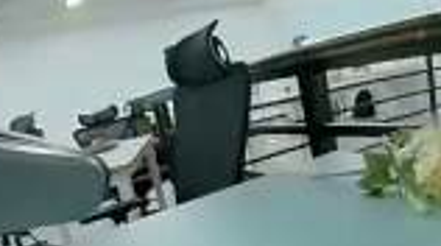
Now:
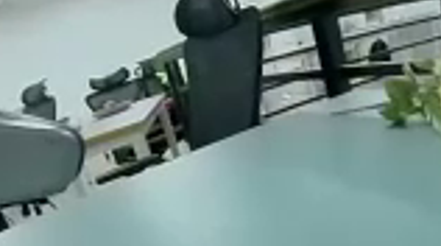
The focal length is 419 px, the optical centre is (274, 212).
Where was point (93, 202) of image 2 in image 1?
out of view
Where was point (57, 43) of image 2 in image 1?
[48, 73]
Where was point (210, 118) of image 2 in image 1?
[196, 166]
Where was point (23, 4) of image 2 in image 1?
[18, 33]
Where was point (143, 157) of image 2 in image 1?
[127, 200]
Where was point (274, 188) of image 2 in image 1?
out of view
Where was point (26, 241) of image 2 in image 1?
out of view
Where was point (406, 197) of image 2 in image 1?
out of view
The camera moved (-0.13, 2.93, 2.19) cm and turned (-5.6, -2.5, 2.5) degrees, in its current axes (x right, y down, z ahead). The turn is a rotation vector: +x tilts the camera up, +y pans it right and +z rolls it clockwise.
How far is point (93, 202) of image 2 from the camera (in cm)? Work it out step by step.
Match in image 1: out of view, so can't triangulate
Depth: about 61.0 cm
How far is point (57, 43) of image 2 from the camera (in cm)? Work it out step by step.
Match in image 1: (48, 73)
Lens distortion: too large to triangulate
Depth: about 483.5 cm
